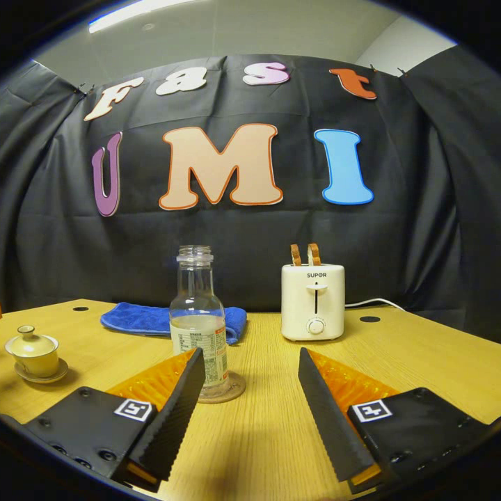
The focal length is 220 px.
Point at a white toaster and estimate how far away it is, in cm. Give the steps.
Location: (314, 300)
Edge pixels: (282, 302), (344, 302)
Size in pixels = 344 - 282 = 62 px
Physical size ≈ 12.3 cm
Distance from the camera = focal length * physical size / size in pixels = 220 * 12.3 / 62 = 43.6 cm
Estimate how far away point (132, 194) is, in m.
0.671
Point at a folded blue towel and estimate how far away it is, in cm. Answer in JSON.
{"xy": [145, 319], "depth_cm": 47.5}
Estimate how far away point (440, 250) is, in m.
0.560
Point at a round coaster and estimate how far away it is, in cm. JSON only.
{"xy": [231, 390], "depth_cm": 23.9}
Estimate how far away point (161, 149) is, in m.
0.660
